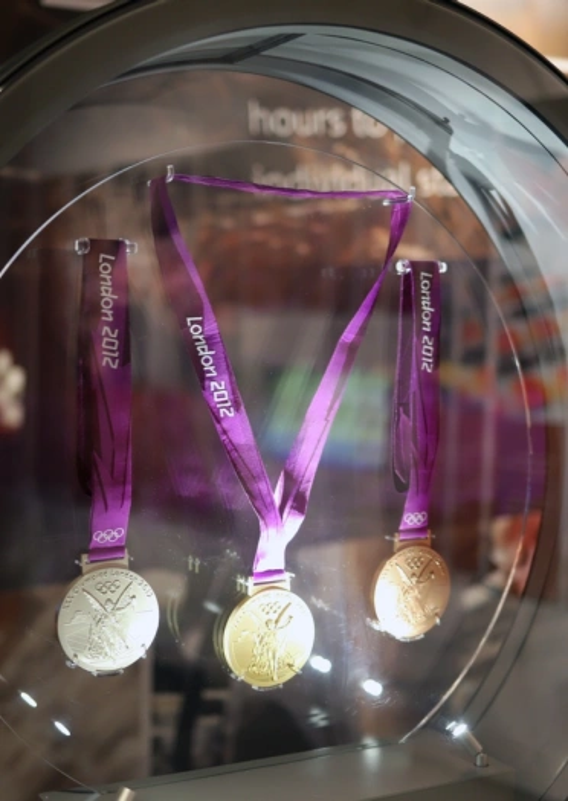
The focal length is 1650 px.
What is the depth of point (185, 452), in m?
1.350
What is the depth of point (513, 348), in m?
1.515
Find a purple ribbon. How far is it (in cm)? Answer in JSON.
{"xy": [223, 379], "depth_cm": 135.9}
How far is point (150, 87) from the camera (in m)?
1.293
